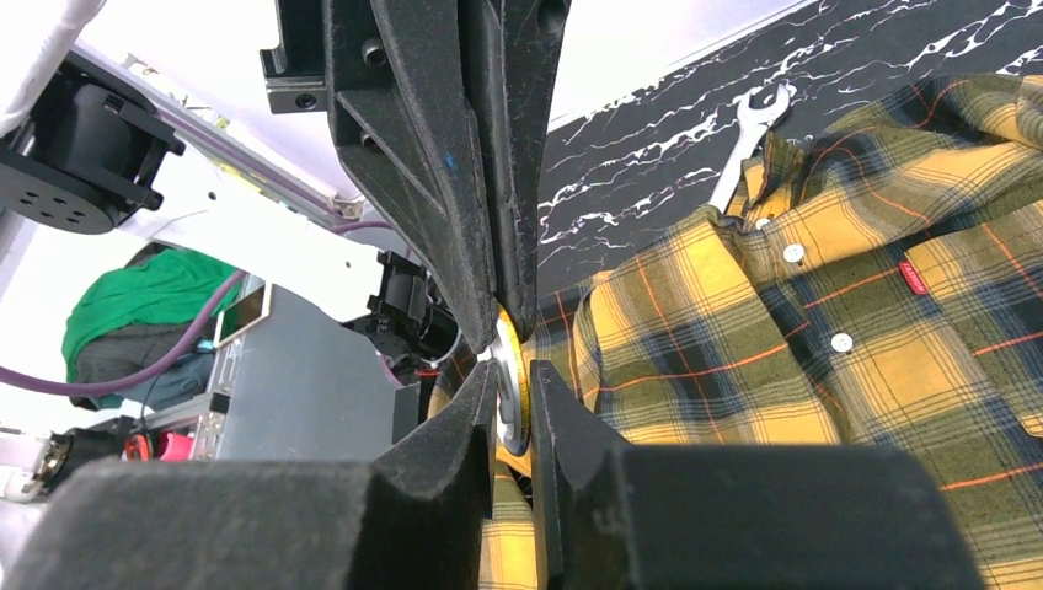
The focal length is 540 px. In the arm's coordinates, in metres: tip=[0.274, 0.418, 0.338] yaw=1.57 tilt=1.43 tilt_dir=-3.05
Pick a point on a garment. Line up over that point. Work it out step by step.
Garment: at (696, 350)
Where the gripper would land: (494, 363)
Offset right in the picture ≈ 0.007 m
Offset up in the picture ≈ 0.094 m
Picture right, in the arm's axes = (cos(yaw), sin(yaw)) = (cos(1.57), sin(1.57)) = (0.001, 1.000)
Picture up, in the arm's axes = (-sin(yaw), cos(yaw)) = (-1.000, 0.001)
Move = offset right × picture right + offset up × picture up = 0.007 × (0.001, 1.000) + 0.094 × (-1.000, 0.001) = (-0.094, 0.007) m
New position = tip + move = (0.274, 0.418) + (-0.094, 0.007) = (0.180, 0.425) m
Length of the move = √((-0.094)² + 0.007²) = 0.094 m
Already lined up (within 0.02 m)? 0.094 ≥ 0.02, so no
